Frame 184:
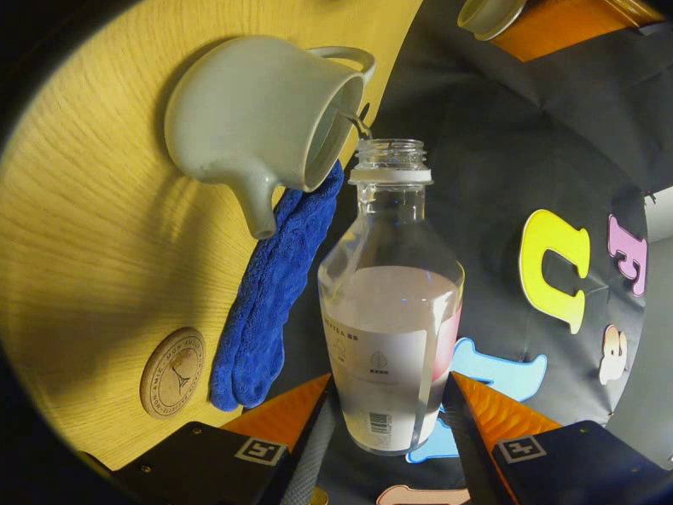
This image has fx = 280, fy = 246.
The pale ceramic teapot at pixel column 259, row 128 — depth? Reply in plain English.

Roughly 9.0 centimeters from the viewpoint.

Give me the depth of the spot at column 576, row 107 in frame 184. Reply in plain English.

Around 39.7 centimeters.

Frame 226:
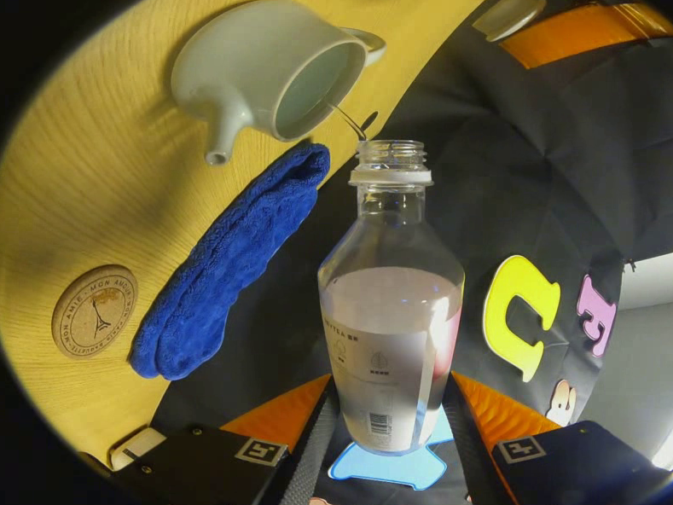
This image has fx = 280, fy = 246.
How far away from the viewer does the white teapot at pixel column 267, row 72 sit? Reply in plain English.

8.0 centimeters, roughly.

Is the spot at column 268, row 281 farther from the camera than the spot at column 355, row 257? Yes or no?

Yes.

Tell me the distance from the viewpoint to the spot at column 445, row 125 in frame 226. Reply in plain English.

That's 52.8 centimeters.

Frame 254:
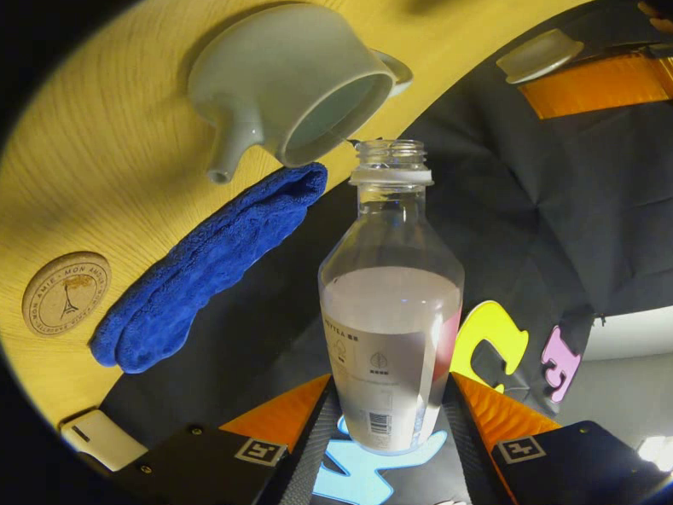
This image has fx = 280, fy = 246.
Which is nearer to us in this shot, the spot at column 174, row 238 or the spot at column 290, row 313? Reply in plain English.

The spot at column 174, row 238, by the look of it.

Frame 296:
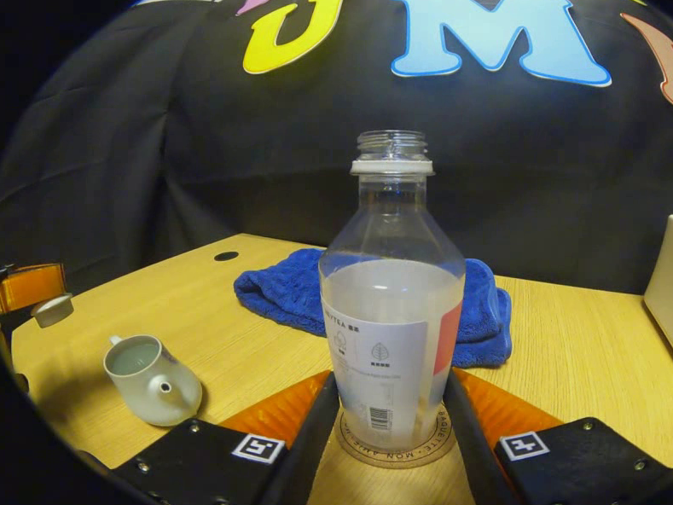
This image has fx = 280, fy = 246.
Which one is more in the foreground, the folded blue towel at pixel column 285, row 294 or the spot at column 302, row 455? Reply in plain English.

The spot at column 302, row 455, I think.

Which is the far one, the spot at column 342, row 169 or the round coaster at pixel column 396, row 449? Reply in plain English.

The spot at column 342, row 169 is farther.

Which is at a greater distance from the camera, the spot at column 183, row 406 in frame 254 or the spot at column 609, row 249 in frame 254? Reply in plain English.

The spot at column 609, row 249 in frame 254, by depth.

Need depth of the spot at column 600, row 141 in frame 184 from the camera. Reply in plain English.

40.6 centimeters from the camera.

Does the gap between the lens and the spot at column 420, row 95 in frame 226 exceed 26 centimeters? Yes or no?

Yes.

